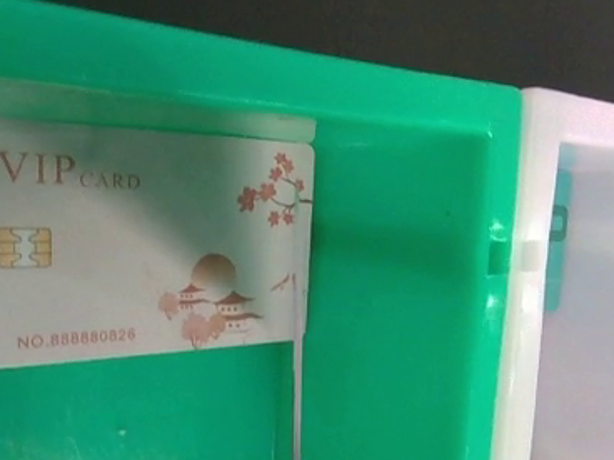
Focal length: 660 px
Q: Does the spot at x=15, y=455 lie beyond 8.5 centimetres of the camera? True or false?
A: true
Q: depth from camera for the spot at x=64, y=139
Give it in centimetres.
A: 14.4 centimetres
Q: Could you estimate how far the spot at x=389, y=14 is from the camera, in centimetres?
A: 21.7 centimetres
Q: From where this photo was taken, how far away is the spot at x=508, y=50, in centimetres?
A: 24.7 centimetres
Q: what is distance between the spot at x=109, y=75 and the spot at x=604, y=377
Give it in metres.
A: 0.216 metres
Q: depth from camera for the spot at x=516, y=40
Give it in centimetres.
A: 24.9 centimetres
